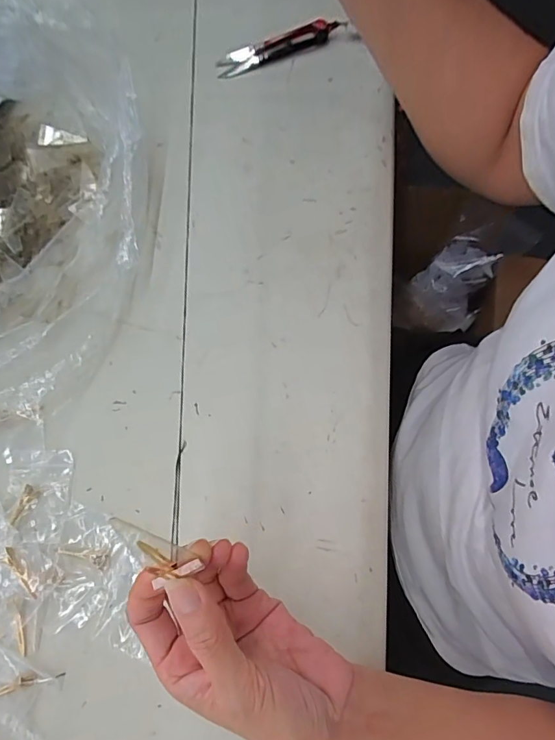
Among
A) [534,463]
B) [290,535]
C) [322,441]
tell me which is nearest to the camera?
[534,463]

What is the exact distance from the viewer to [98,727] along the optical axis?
248 mm

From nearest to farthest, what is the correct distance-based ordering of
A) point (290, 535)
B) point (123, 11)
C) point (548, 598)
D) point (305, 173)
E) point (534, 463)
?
point (548, 598) → point (534, 463) → point (290, 535) → point (305, 173) → point (123, 11)

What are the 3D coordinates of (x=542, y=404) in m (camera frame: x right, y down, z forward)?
(0.158, 0.026, 0.265)

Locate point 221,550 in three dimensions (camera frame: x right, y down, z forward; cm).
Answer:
(-2.7, 8.8, 19.2)

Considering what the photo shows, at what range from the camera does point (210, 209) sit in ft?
1.36

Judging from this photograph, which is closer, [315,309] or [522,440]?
[522,440]

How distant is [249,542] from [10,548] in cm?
17.4

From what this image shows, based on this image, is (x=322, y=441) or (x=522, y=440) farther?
(x=322, y=441)

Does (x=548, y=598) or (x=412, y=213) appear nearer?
(x=548, y=598)

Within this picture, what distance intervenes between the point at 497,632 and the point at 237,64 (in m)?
0.56

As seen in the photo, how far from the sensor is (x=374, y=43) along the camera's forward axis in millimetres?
382

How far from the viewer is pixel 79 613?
10.95 inches

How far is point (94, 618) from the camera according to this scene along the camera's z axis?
0.28 meters

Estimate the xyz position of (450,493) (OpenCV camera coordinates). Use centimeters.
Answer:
(14.4, 10.9, 35.1)

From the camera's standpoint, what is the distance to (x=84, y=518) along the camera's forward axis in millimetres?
308

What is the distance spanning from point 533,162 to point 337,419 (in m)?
0.23

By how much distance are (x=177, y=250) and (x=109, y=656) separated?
320 millimetres

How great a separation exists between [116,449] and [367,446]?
0.20m

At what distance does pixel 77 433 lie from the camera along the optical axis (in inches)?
13.40

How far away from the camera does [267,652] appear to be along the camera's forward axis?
0.690 feet

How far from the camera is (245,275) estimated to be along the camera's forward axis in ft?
1.29

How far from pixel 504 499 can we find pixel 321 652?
15.6 centimetres
